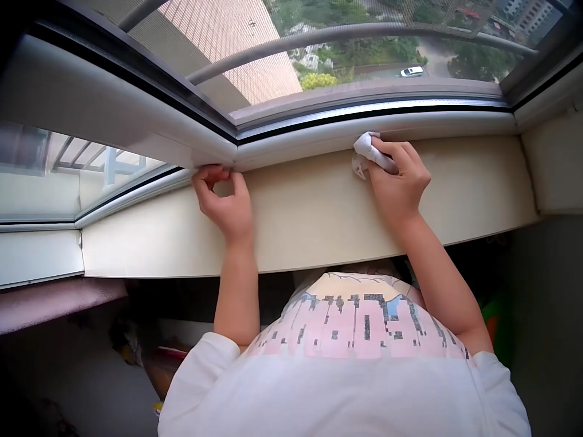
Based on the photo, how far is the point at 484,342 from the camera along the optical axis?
18.9cm

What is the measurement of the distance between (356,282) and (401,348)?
128mm

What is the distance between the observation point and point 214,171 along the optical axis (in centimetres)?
31.1

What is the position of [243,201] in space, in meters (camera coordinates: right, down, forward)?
(-0.071, -0.025, 0.323)

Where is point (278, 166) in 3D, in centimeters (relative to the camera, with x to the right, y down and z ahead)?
(-2.3, -9.0, 38.6)

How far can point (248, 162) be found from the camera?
0.32 meters

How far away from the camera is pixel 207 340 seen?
0.25 metres

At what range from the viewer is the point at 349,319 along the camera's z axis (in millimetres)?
220

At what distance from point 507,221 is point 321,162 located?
0.40m

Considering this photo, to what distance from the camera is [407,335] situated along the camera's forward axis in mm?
179

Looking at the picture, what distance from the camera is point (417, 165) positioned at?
243 millimetres

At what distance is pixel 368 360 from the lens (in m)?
0.17

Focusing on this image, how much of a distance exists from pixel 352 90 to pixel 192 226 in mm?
375

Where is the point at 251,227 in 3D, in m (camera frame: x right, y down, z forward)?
(-0.061, 0.014, 0.341)

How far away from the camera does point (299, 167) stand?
377 mm

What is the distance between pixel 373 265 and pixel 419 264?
139mm

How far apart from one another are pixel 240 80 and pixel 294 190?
2569 mm
